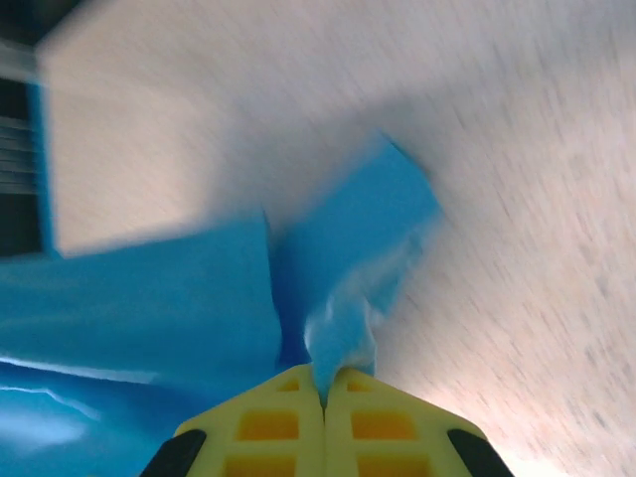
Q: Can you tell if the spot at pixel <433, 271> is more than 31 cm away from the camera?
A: no
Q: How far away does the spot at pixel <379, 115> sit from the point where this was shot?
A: 26.1 cm
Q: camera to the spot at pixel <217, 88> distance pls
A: 36.0 cm
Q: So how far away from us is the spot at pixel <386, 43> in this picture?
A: 25.4 cm
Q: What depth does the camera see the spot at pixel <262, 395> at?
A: 7.4 cm
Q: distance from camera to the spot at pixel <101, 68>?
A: 49.5 cm
